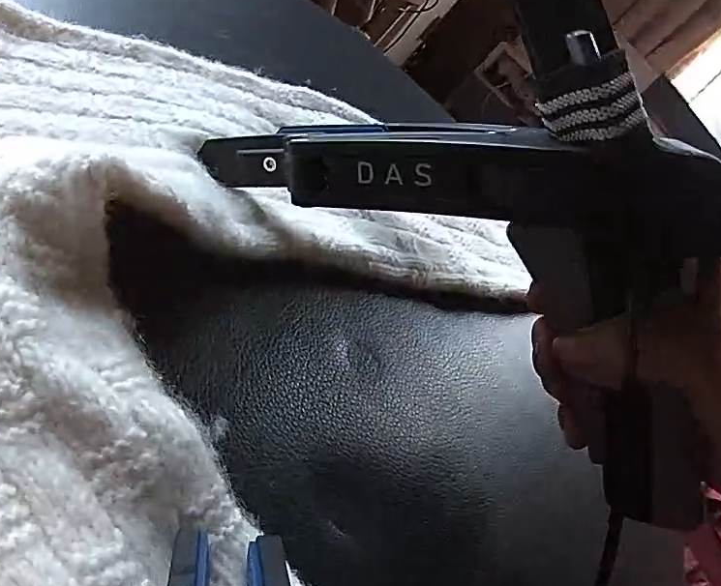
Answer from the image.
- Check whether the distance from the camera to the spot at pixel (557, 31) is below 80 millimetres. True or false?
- False.
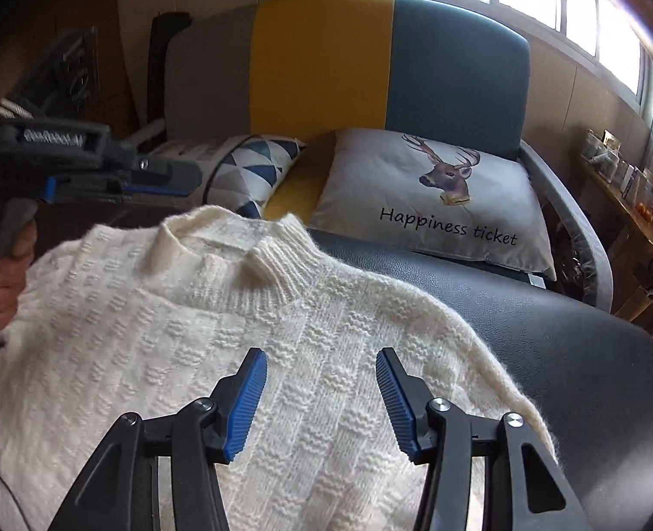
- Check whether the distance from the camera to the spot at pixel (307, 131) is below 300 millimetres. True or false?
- False.
